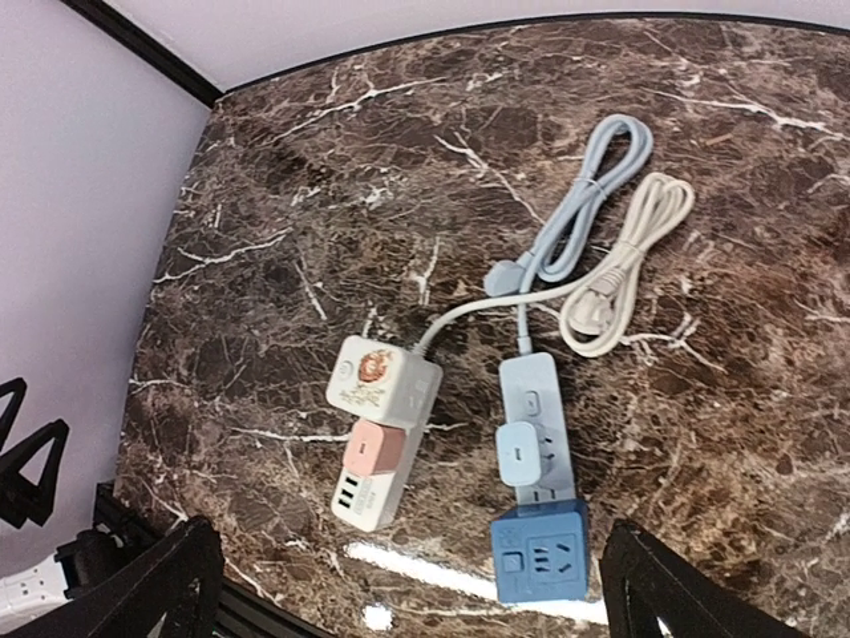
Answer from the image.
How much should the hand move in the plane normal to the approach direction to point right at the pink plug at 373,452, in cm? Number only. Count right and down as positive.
-3.0, 14.5
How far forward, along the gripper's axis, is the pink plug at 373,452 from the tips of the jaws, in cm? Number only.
19.4
